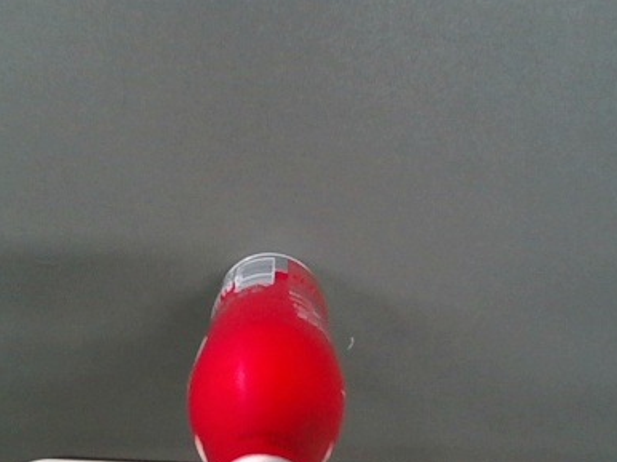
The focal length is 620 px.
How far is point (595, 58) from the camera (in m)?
0.284
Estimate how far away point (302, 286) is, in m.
0.261
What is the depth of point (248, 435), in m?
0.157
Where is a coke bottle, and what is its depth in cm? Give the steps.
Position in the image: (266, 382)
Edges: (194, 433), (338, 433)
Apparent span = 338 − 194 = 144 px
Physical span ≈ 4.1 cm
Distance from the camera = focal length × physical span ÷ apparent span = 620 × 4.1 ÷ 144 = 17.7 cm
